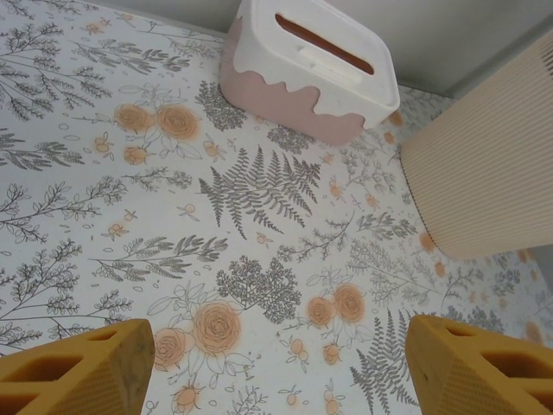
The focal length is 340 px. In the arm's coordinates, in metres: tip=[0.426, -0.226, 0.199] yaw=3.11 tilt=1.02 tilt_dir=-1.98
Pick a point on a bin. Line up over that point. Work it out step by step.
Bin: at (484, 156)
Where the gripper would land: (146, 363)
Gap right in the image ~ 0.317 m
Gap up in the image ~ 0.214 m
Image right, in the arm's axes = (cos(yaw), sin(yaw)) = (cos(3.11), sin(3.11)) = (-1.000, 0.032)
Image up, in the arm's axes = (-sin(yaw), cos(yaw)) = (-0.032, -1.000)
Move = gap right * image right + gap up * image up = 0.317 * (-1.000, 0.032) + 0.214 * (-0.032, -1.000) = (-0.324, -0.204) m
New position = tip + move = (0.426, -0.226) + (-0.324, -0.204) = (0.102, -0.430) m
Length of the move = sqrt((-0.324)**2 + (-0.204)**2) = 0.383 m
Lined up before moving (within 0.02 m)? 0.383 >= 0.02, so no
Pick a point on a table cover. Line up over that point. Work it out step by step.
Table cover: at (259, 251)
Where the gripper would land: (146, 363)
Gap right in the image ~ 0.089 m
Gap up in the image ~ 0.099 m
Image right, in the arm's axes = (cos(yaw), sin(yaw)) = (cos(3.11), sin(3.11)) = (-1.000, 0.032)
Image up, in the arm's axes = (-sin(yaw), cos(yaw)) = (-0.032, -1.000)
Move = gap right * image right + gap up * image up = 0.089 * (-1.000, 0.032) + 0.099 * (-0.032, -1.000) = (-0.092, -0.096) m
New position = tip + move = (0.426, -0.226) + (-0.092, -0.096) = (0.334, -0.322) m
Length of the move = sqrt((-0.092)**2 + (-0.096)**2) = 0.133 m
Lined up before moving (within 0.02 m)? 0.133 >= 0.02, so no
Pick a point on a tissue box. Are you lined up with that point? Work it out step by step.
Tissue box: at (303, 65)
Where the gripper would land: (146, 363)
Gap right in the image ~ 0.086 m
Gap up in the image ~ 0.254 m
Image right, in the arm's axes = (cos(yaw), sin(yaw)) = (cos(3.11), sin(3.11)) = (-1.000, 0.032)
Image up, in the arm's axes = (-sin(yaw), cos(yaw)) = (-0.032, -1.000)
Move = gap right * image right + gap up * image up = 0.086 * (-1.000, 0.032) + 0.254 * (-0.032, -1.000) = (-0.094, -0.251) m
New position = tip + move = (0.426, -0.226) + (-0.094, -0.251) = (0.332, -0.477) m
Length of the move = sqrt((-0.094)**2 + (-0.251)**2) = 0.268 m
Lined up (within 0.02 m)? 0.268 >= 0.02, so no
